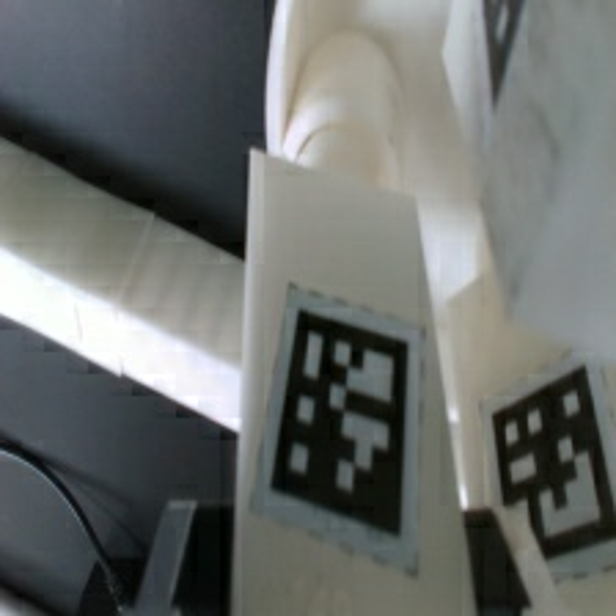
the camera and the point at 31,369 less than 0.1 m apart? No
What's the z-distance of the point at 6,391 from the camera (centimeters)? Approximately 24.9 cm
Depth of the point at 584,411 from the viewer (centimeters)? Approximately 10.1 cm
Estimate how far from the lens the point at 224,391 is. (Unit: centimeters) Approximately 15.6 cm
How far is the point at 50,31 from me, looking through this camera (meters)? Approximately 0.150 m
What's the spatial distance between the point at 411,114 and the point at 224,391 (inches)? Approximately 3.3 in
